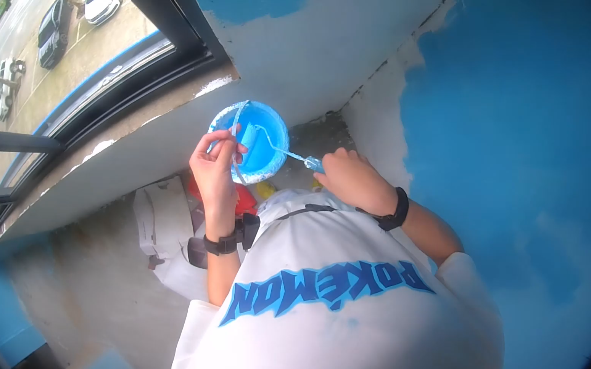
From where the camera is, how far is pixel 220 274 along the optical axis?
0.389 meters

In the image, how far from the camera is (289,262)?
12.74 inches

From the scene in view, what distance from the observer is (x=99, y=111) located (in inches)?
17.92

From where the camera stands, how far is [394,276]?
26.9cm

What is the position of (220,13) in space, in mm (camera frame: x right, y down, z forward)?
(-100, -224, 237)

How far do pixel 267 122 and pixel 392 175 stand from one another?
0.943 meters

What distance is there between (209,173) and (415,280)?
0.336 m

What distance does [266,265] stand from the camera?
33.8 cm

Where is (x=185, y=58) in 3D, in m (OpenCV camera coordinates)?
(-0.261, -0.290, 0.447)

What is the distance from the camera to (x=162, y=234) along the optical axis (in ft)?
5.538

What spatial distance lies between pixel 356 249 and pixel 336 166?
134 mm

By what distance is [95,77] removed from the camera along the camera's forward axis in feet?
1.513

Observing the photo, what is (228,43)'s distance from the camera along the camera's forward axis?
0.325 meters

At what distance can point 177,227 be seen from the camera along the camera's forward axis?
1.686 metres

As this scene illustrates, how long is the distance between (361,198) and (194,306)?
1.139ft

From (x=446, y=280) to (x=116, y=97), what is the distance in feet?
2.709

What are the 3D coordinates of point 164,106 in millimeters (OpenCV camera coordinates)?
(-332, -190, 502)
